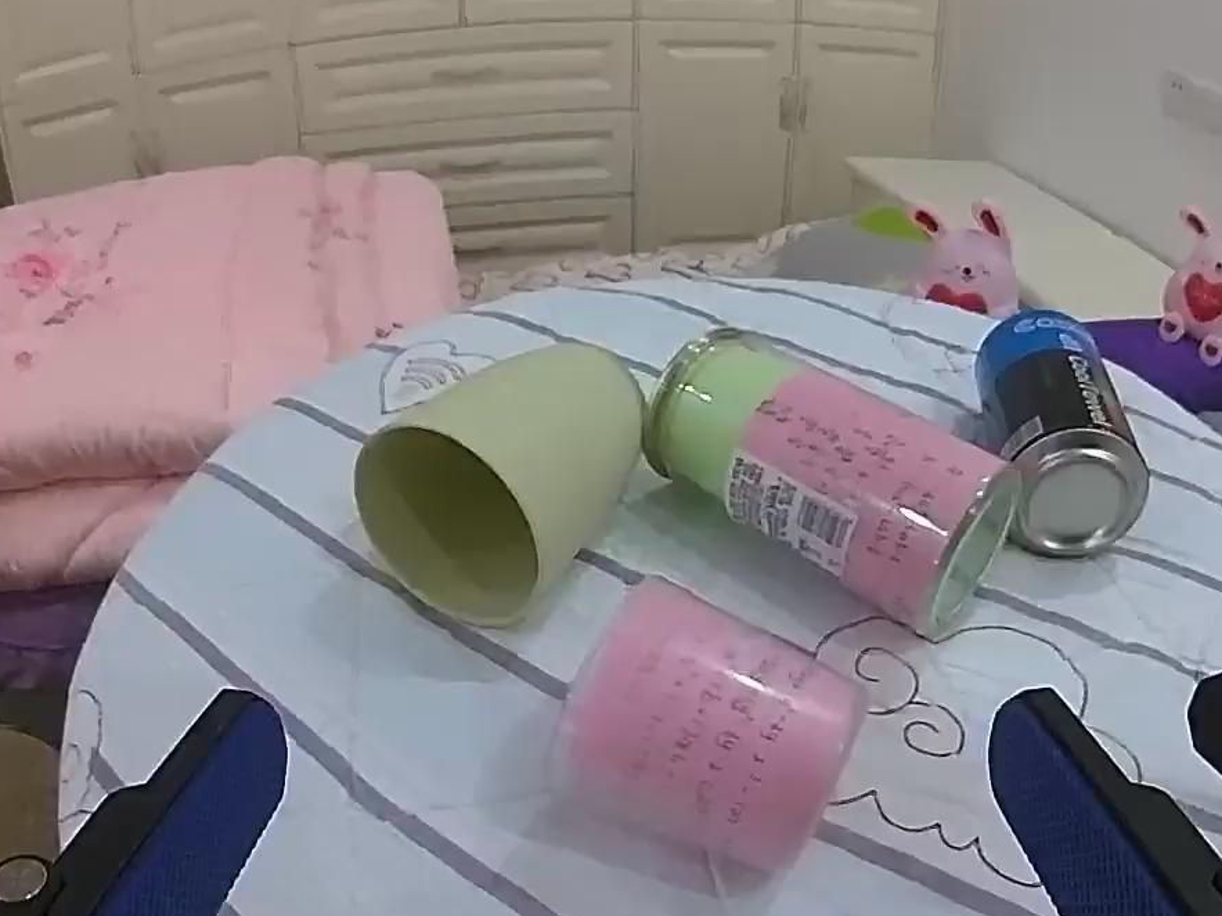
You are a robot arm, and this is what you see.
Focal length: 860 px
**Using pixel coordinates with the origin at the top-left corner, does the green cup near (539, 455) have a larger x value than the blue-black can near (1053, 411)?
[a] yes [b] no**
[b]

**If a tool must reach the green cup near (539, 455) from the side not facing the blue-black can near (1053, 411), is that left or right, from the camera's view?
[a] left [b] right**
[a]

